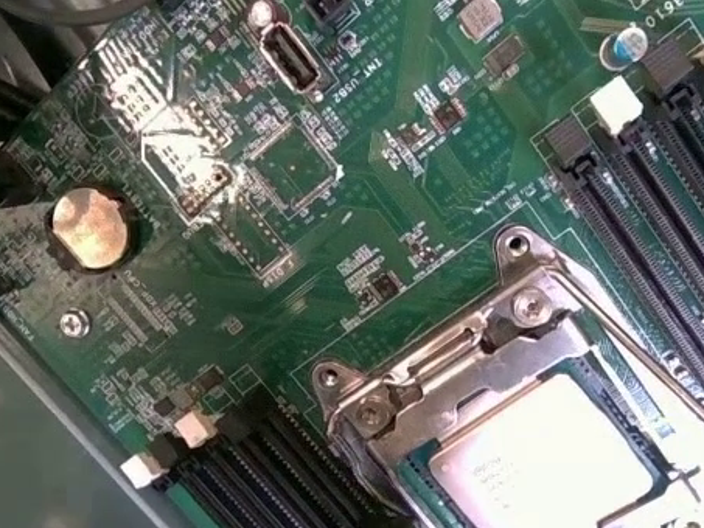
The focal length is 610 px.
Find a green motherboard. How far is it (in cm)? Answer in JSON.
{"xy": [202, 170], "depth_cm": 14.7}
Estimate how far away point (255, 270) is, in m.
0.153
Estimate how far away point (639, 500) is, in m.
0.149
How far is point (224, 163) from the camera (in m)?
0.146
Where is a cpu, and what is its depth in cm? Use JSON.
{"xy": [546, 463], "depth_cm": 14.9}
